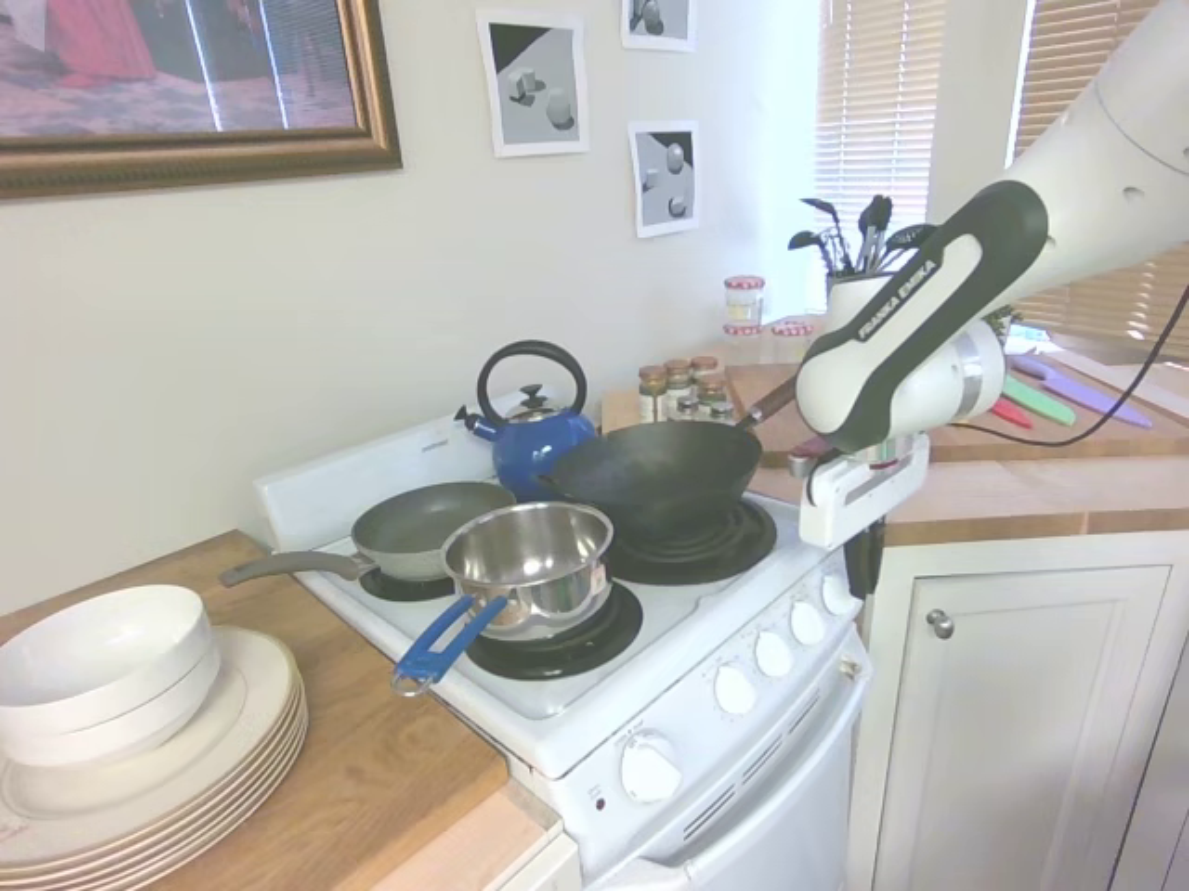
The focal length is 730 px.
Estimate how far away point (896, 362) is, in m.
0.531
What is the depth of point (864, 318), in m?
0.550
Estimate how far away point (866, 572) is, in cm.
77.9
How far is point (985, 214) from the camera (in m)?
0.455
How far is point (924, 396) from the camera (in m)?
0.580
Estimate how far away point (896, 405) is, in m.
0.569
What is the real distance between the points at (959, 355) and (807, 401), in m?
0.125
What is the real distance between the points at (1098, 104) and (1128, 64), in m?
0.025
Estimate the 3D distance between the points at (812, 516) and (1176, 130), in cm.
41.0
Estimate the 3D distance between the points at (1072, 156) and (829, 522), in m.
0.366
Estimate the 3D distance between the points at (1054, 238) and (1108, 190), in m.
0.035
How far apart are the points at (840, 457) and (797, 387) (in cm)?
12.6
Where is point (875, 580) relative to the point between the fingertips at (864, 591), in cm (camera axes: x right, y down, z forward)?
0.8, -1.4, -1.1
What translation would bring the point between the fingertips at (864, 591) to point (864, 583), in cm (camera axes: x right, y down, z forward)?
-0.7, -1.2, -1.8
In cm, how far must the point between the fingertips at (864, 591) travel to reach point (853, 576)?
2.7
